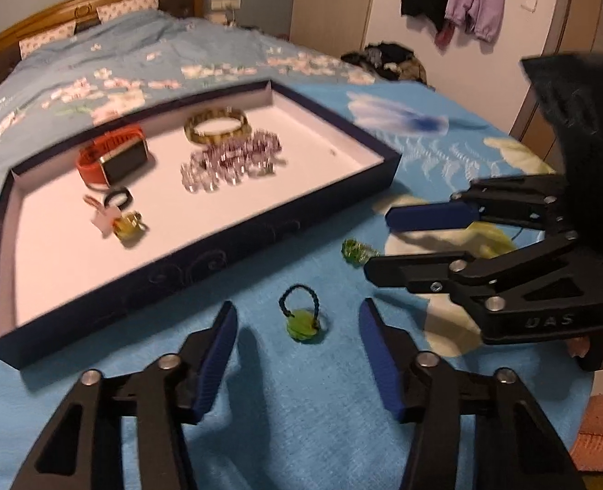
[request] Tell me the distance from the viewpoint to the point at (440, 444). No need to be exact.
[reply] 0.04 metres
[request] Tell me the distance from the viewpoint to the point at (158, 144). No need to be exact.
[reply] 0.22 metres
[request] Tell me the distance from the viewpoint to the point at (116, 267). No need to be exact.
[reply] 0.14 metres
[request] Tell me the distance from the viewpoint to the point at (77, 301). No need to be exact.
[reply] 0.09 metres
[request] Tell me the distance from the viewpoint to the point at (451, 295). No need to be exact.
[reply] 0.11 metres
